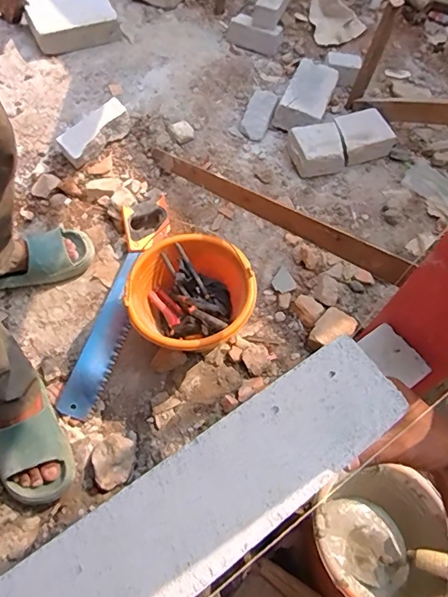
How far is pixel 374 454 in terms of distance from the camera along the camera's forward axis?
400 mm

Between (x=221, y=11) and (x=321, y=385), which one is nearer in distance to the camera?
(x=321, y=385)

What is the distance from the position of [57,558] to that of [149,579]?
5.5 cm

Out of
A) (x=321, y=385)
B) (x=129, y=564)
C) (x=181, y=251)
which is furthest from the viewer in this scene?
(x=181, y=251)

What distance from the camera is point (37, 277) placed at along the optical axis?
3.669ft

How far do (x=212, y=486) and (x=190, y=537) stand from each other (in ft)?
0.104

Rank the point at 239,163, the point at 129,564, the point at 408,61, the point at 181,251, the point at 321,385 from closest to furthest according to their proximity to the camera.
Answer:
the point at 129,564 < the point at 321,385 < the point at 181,251 < the point at 239,163 < the point at 408,61

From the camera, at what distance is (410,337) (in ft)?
1.714

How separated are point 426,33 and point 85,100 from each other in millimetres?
1263

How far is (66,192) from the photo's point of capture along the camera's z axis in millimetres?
1226

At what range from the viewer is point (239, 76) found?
1.462 meters

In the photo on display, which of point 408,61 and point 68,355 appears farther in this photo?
point 408,61

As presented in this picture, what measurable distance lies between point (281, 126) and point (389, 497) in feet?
3.317

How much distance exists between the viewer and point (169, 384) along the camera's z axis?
0.993 metres

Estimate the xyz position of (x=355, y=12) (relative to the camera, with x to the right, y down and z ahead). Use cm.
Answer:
(49.3, -107.0, 171.7)

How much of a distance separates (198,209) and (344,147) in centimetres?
42.8

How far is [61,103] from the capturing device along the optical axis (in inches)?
53.59

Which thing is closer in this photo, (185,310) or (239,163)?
(185,310)

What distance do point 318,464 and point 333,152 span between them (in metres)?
1.067

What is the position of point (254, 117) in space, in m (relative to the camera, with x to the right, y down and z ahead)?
(0.090, -0.537, 1.366)

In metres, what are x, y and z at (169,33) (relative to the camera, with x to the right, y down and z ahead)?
(-0.186, -0.901, 1.565)

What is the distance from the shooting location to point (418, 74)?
5.048 feet

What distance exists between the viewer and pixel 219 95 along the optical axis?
1414 mm
